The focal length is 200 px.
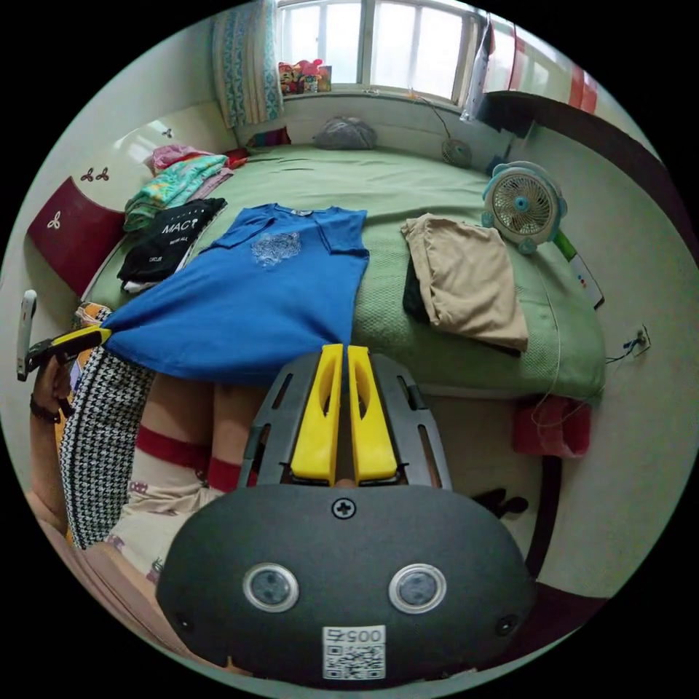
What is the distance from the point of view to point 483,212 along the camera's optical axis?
1.664 ft

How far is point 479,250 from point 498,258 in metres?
0.053

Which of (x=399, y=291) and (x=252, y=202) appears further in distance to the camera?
(x=252, y=202)

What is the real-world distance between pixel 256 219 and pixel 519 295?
749 mm

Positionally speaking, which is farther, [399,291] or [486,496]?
[486,496]

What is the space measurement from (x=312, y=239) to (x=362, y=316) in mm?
250

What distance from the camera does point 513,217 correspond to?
0.438 m

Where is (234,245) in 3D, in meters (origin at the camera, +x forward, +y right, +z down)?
(0.430, -0.304, -0.275)

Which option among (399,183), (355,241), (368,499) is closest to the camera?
(368,499)

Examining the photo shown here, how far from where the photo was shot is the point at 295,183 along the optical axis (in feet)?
2.013

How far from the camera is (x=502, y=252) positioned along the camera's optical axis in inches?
15.09

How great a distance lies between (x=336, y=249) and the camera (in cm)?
42.0

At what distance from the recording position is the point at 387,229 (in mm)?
465

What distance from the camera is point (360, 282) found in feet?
1.266

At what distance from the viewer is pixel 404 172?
71.7cm

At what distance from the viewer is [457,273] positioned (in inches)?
13.61

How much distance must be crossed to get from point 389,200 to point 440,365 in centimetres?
54.9

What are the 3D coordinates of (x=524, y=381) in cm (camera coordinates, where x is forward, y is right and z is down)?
(35.4, 38.5, 6.5)

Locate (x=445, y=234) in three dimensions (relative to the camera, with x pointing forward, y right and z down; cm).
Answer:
(38.7, 21.0, -26.6)

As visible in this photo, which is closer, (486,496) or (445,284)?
(445,284)

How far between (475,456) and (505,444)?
17.2 centimetres

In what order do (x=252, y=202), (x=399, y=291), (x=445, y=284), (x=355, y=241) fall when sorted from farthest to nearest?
(x=252, y=202), (x=355, y=241), (x=399, y=291), (x=445, y=284)
